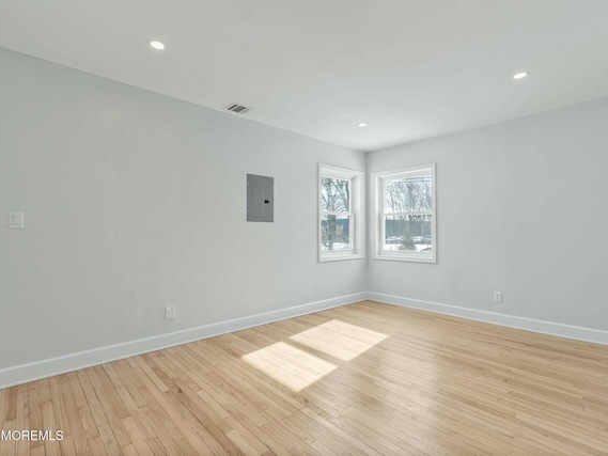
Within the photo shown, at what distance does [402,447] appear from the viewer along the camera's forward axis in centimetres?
169

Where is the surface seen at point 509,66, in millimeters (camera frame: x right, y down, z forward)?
(1733, -1364, 2676)

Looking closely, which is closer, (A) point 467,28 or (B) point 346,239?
(A) point 467,28

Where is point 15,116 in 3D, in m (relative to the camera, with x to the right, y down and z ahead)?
(-2.28, -0.88, 2.45)

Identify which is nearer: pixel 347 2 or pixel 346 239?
pixel 347 2

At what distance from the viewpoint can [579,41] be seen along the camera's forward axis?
2322 millimetres

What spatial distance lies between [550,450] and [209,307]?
119 inches

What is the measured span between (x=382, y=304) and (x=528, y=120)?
317 centimetres

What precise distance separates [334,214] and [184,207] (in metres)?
2.51

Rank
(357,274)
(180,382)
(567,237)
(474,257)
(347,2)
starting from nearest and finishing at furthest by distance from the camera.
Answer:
(347,2) → (180,382) → (567,237) → (474,257) → (357,274)

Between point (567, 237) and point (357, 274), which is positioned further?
point (357, 274)

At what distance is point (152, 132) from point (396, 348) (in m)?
3.27

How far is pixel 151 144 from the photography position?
3.12m

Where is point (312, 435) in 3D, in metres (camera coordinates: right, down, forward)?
(0.05, 1.19, 1.81)

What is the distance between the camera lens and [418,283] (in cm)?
479

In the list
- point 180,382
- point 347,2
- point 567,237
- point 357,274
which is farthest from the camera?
point 357,274

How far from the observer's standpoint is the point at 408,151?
493cm

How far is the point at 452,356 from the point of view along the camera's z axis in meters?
2.97

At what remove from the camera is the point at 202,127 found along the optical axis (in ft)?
11.4

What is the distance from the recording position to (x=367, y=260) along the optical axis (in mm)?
5463

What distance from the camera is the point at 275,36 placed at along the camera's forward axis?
2255 millimetres

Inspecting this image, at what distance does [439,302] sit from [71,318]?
4381 mm

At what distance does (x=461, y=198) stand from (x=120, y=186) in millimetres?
4173
